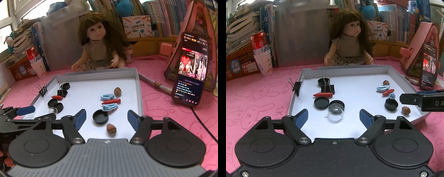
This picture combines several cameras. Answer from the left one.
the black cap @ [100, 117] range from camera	8 in
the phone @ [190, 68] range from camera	7 in
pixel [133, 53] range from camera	16 in
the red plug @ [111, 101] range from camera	9 in
